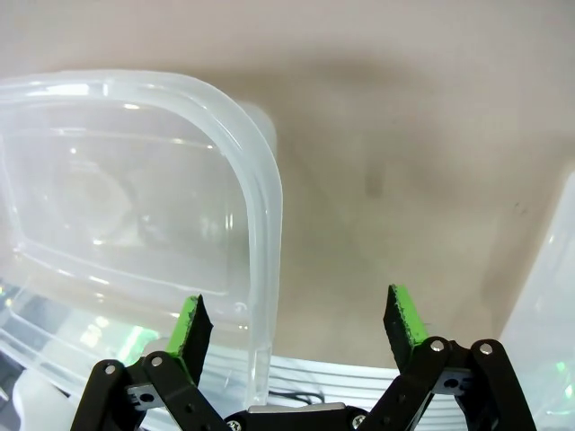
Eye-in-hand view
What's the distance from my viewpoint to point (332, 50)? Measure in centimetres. 14.6 centimetres or so.
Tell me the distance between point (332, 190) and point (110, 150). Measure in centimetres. Looks like 14.8 centimetres.
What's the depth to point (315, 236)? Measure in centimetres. The depth is 19.5 centimetres.
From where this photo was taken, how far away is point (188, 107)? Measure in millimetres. It's 166 millimetres away.
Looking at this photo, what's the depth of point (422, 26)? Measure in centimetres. About 13.1 centimetres from the camera.
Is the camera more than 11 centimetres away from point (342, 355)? yes
